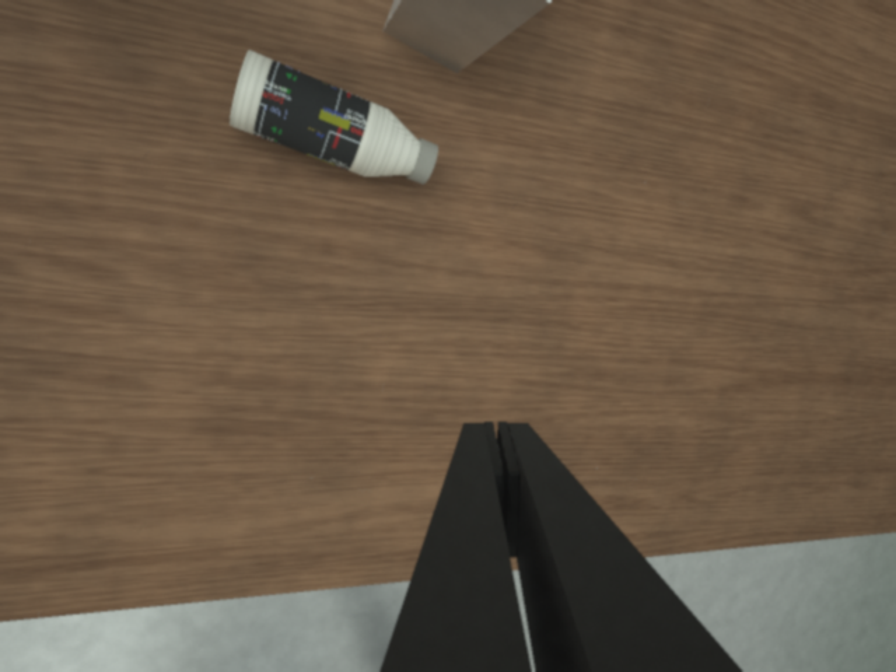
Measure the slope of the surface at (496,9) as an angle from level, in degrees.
90°
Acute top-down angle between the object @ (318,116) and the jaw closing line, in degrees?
19°
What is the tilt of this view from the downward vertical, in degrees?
22°
